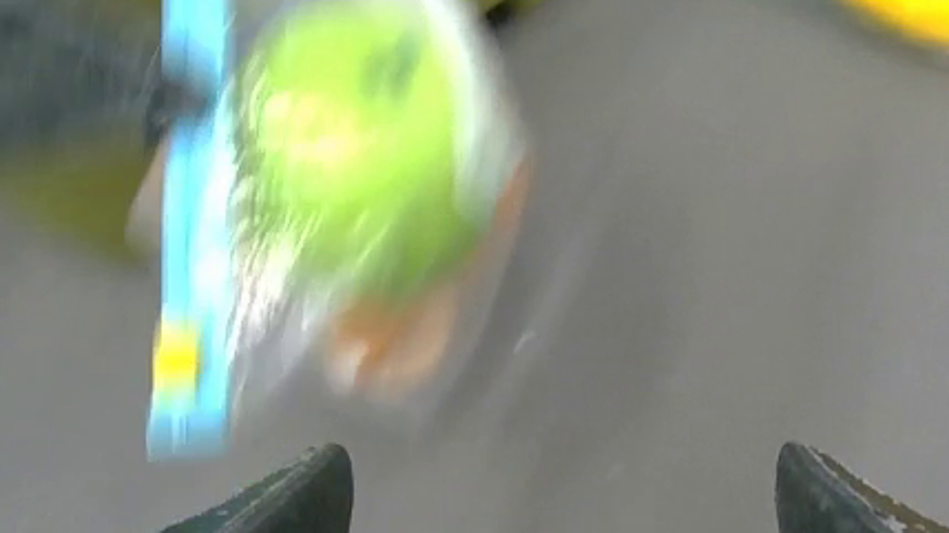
Would 'it's to the right of the light-blue zip strip seen at (189, 425)' be a correct hint for locating the green fruit seen at (350, 96) in this photo?
yes
To set a cup at the far left of the pair in the image, next to which object should it go, the light-blue zip strip seen at (189, 425) or the green fruit seen at (350, 96)?
the light-blue zip strip
Would the green fruit seen at (350, 96) have a bigger row number than the light-blue zip strip seen at (189, 425) in an image array where row 0 is the top?
no
